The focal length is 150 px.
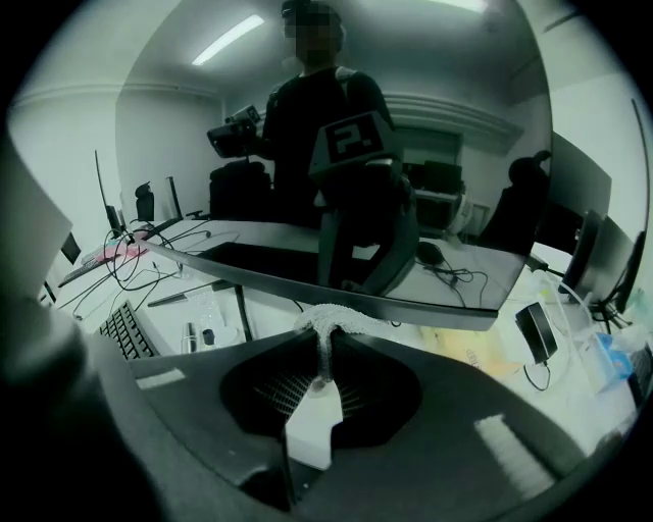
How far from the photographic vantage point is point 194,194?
701 millimetres
